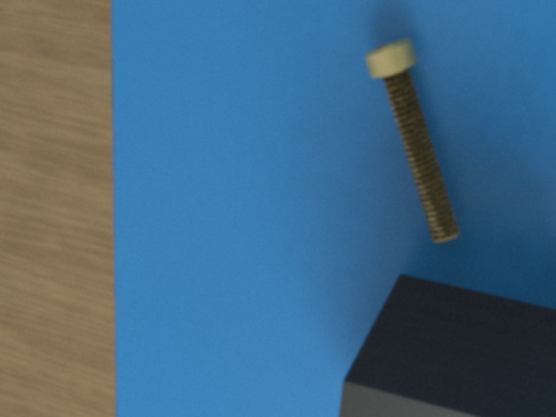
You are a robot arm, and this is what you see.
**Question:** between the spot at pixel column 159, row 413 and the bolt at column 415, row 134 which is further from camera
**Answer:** the spot at pixel column 159, row 413

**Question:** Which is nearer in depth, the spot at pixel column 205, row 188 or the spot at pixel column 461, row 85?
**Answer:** the spot at pixel column 461, row 85

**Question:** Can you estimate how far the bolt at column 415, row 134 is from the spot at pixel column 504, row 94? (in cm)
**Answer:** 2.5 centimeters

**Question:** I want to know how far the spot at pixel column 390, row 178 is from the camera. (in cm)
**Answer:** 20.2 centimeters

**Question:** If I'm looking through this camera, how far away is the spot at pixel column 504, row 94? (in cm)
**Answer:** 18.3 centimeters

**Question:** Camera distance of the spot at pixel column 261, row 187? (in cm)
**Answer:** 21.8 centimeters

